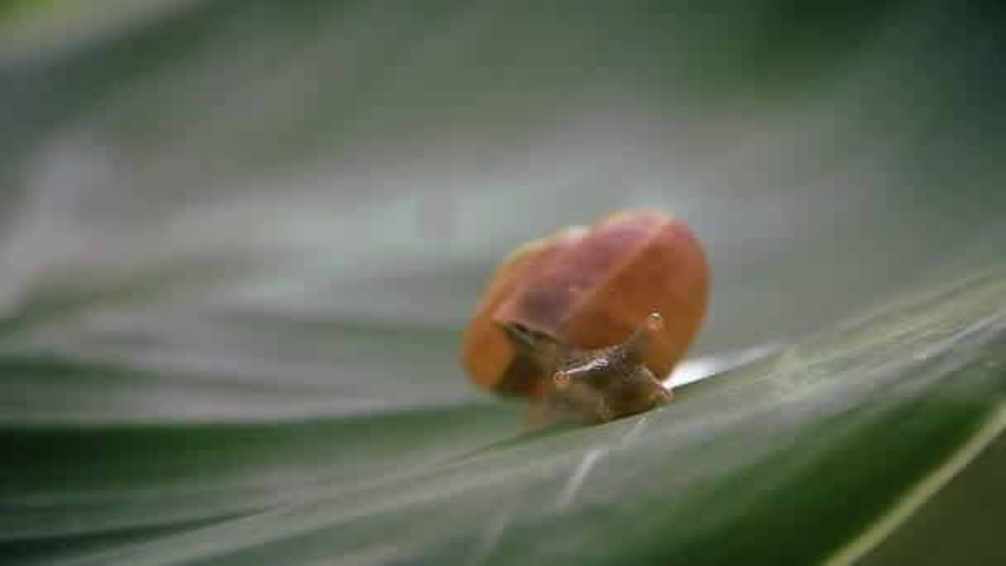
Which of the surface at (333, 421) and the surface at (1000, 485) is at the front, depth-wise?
the surface at (1000, 485)
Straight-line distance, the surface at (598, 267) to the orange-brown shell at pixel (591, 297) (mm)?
approximately 2 mm
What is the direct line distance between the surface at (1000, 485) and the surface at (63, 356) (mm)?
approximately 62 mm
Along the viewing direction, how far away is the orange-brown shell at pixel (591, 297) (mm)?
approximately 83 mm
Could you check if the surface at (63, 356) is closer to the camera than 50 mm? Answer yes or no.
no
